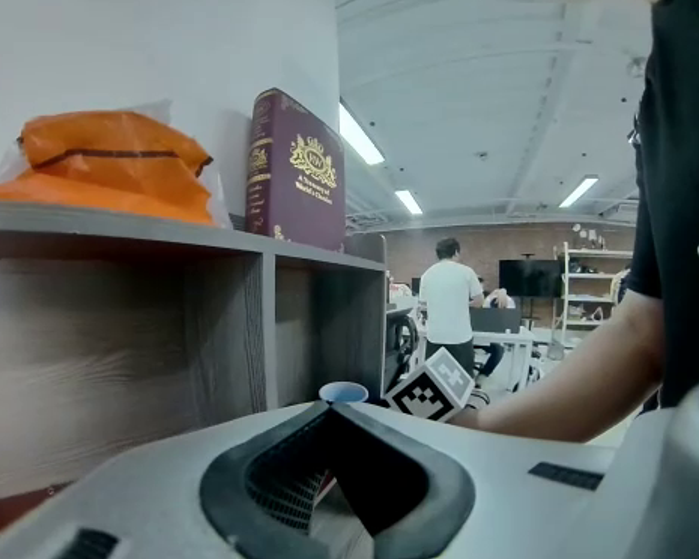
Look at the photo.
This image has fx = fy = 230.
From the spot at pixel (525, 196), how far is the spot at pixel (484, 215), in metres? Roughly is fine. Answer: About 0.8 meters
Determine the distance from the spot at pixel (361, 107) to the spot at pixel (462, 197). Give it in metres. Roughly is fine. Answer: About 2.8 meters
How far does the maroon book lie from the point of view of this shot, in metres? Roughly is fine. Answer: About 0.3 meters
